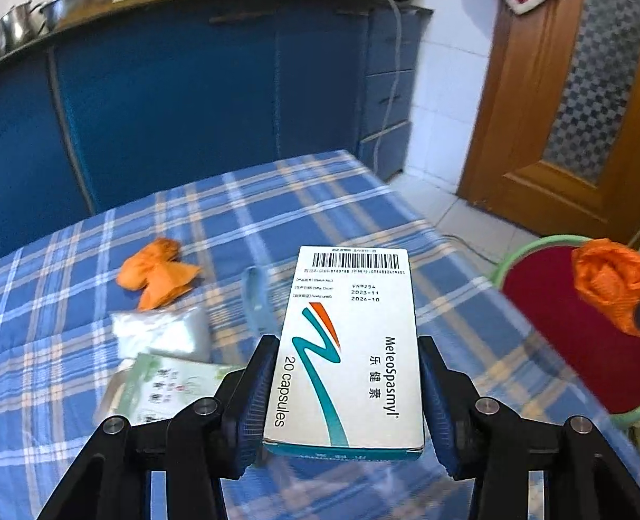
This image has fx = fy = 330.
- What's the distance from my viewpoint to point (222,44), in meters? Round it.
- Approximately 0.51 m.
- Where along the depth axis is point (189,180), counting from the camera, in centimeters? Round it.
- Approximately 63 cm.
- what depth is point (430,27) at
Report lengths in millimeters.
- Approximately 992 mm.
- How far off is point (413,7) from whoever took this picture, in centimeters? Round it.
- Approximately 86 cm.
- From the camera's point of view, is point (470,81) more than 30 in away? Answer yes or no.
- Yes.
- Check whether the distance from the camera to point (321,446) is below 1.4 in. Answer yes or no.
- No.
